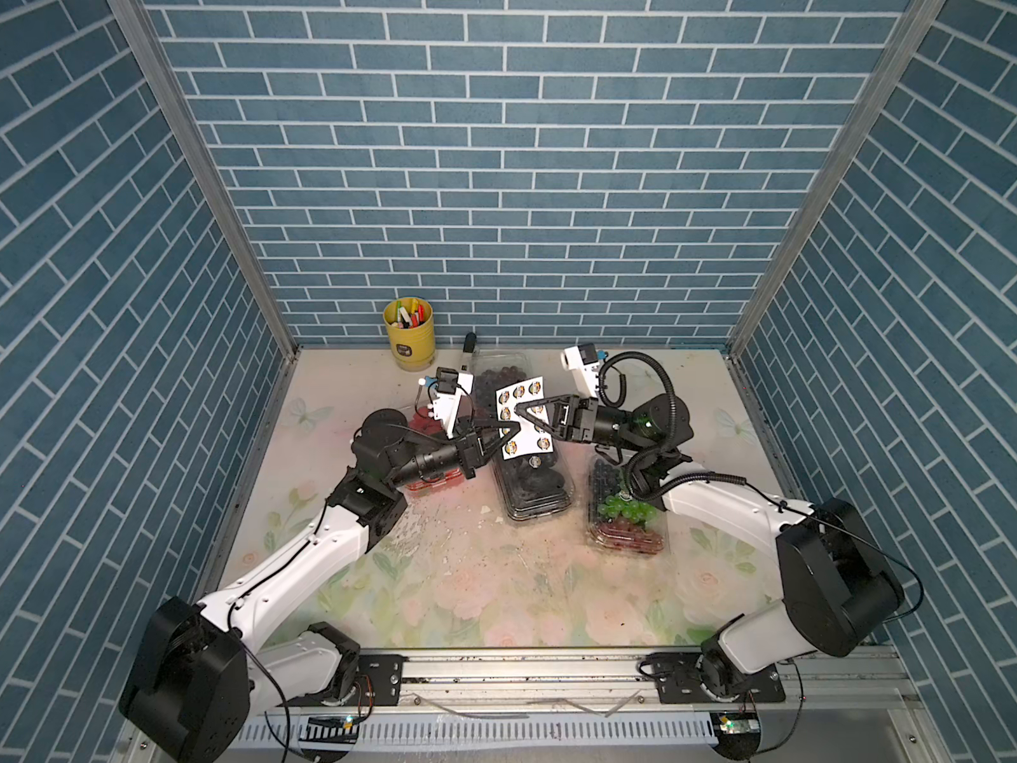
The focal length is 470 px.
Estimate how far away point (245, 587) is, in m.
0.45
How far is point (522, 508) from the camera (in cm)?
84.9
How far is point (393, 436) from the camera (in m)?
0.56
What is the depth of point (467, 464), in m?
0.62
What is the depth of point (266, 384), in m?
1.17
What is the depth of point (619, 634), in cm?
80.4
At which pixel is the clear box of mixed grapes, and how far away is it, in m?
(615, 520), 0.877 m
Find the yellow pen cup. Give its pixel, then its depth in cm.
(409, 320), 110.4 cm
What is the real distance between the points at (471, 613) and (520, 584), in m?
0.10
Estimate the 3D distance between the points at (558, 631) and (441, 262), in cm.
79.2
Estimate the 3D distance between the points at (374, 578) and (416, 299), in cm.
61.7
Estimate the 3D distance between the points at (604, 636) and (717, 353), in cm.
79.2
